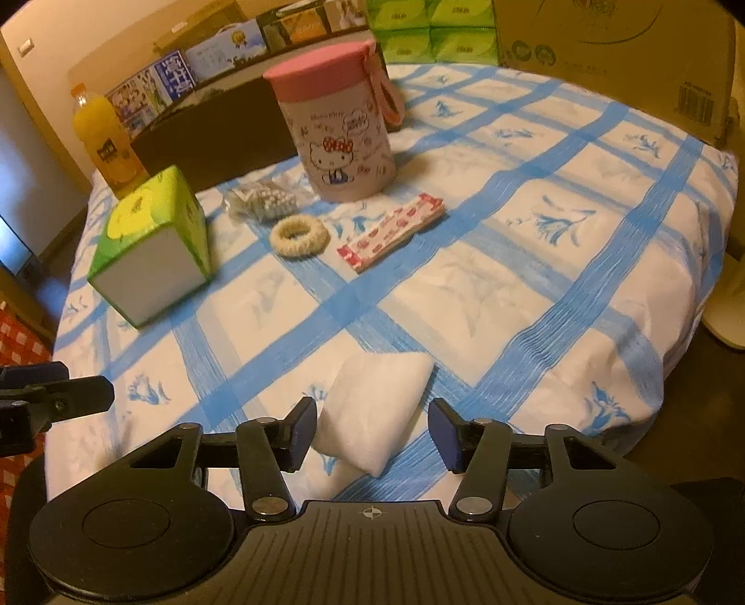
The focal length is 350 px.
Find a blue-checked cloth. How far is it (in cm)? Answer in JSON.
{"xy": [554, 297], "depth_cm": 20.1}
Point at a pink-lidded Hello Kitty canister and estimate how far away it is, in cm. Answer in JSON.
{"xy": [337, 97], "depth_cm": 23.0}
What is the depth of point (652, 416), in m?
0.164
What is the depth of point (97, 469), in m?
0.206
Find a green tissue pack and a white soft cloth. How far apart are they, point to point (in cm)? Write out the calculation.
Green tissue pack: at (151, 257), depth ≈ 24.2 cm
White soft cloth: at (373, 398), depth ≈ 17.9 cm
Difference in the image plane ≈ 20.5 cm
Depth difference = 24.2 − 17.9 = 6.3 cm
Straight-line distance = √(difference in the image plane² + depth difference²) = √(20.5² + 6.3²) = 21.4 cm
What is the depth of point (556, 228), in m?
0.232
